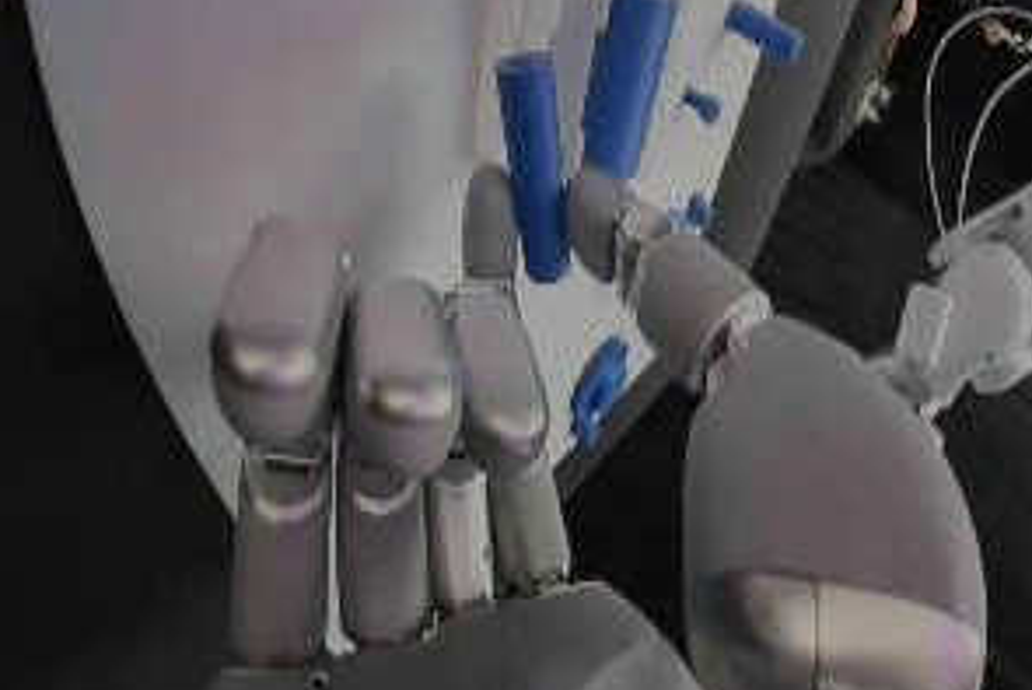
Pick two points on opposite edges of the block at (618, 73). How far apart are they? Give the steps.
Physical size ≈ 2.5 cm
Edge pixels: (593, 67), (661, 84)
Size in pixels = √((661 - 593)² + (84 - 67)²) = 70 px
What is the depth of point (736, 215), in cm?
52.3
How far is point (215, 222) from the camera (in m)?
0.10
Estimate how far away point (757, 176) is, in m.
0.53
